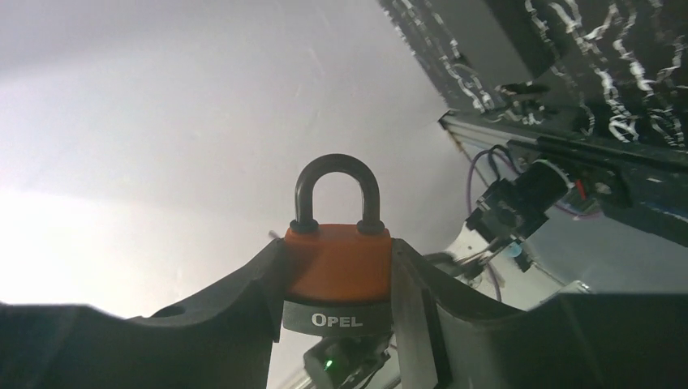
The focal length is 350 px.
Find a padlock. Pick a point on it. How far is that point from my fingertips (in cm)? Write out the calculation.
Where the fingertips would meet: at (340, 243), depth ≈ 14.9 cm
Padlock: at (340, 253), depth ≈ 13.6 cm
Ahead = object depth - fingertip depth = 13.6 - 14.9 = -1.3 cm
Right of the fingertips ≈ 0.0 cm
Down from the fingertips ≈ 0.2 cm
Total distance = sqrt(ahead^2 + right^2 + down^2) = sqrt((-1.3)^2 + 0.0^2 + 0.2^2) = 1.3 cm
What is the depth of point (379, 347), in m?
0.454
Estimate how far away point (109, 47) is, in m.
0.600
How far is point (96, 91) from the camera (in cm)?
61.7
